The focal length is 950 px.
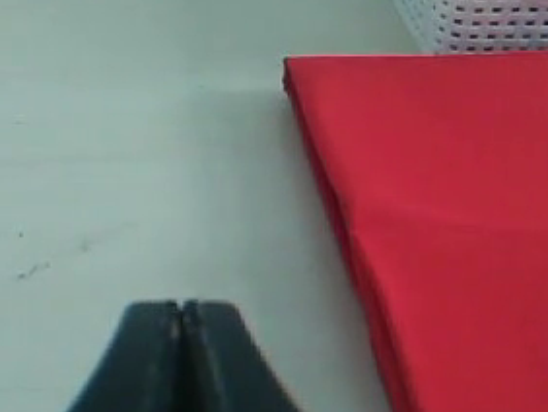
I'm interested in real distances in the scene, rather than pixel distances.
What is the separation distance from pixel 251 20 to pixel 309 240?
0.608ft

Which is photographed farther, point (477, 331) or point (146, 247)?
point (146, 247)

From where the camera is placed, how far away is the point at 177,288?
1.233 feet

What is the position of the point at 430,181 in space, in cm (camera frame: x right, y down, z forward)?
(6.4, -1.0, 40.3)

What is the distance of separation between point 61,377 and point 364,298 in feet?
0.369

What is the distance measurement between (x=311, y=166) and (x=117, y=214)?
0.089 m

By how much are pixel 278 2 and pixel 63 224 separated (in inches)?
8.90

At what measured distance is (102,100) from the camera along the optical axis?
471 millimetres

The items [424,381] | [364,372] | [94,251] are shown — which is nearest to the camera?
[424,381]

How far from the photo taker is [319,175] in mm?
418

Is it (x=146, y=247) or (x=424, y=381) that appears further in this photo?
(x=146, y=247)

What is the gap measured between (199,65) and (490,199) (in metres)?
0.177

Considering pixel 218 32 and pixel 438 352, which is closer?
pixel 438 352

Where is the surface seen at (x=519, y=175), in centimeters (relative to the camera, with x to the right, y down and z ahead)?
(10.2, -1.3, 41.3)

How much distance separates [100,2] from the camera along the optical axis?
546 mm

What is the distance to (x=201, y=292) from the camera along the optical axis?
14.83 inches

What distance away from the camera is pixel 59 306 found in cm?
36.4

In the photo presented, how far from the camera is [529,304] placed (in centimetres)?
35.9

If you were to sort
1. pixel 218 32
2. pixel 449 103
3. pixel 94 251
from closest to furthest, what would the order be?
pixel 94 251 → pixel 449 103 → pixel 218 32

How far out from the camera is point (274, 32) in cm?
53.4

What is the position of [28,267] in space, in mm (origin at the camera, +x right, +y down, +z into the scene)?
(-98, 25, 378)

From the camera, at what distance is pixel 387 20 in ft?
1.812

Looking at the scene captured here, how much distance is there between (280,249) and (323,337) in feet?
0.156
